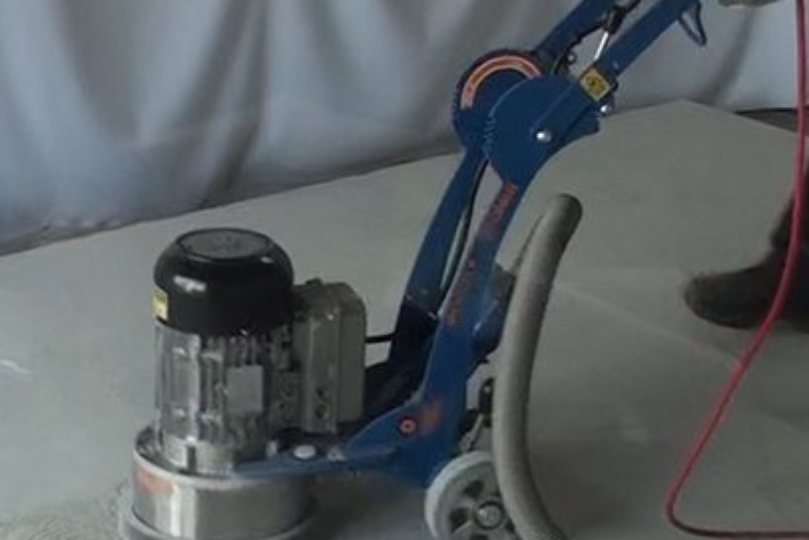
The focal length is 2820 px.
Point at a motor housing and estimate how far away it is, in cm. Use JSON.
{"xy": [240, 387], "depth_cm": 405.2}
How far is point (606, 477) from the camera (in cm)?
455.9
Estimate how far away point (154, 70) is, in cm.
579.3
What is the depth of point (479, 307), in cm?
418.9
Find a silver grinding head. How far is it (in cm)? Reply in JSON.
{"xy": [214, 507], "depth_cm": 416.3}
